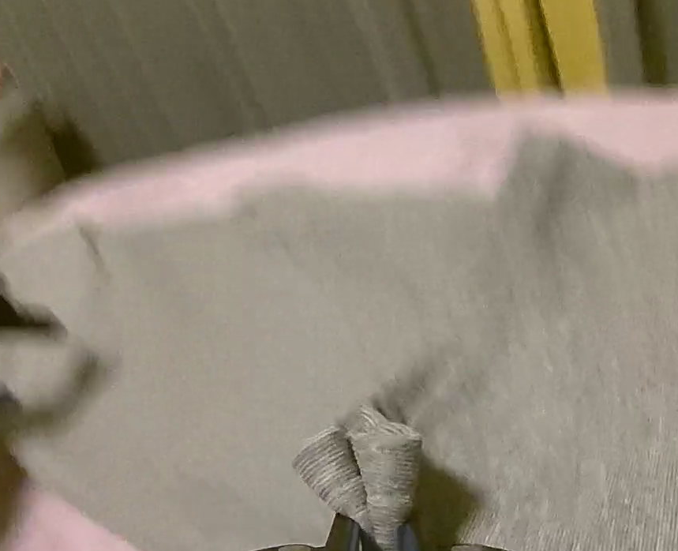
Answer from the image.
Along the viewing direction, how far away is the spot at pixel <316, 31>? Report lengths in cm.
119.8 cm
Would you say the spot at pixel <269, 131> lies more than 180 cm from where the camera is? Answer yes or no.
no
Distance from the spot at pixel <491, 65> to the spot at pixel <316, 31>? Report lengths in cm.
37.2 cm
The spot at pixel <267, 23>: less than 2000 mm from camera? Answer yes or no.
yes
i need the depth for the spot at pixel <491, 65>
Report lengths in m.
1.094 m
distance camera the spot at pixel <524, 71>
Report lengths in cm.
107.8 cm
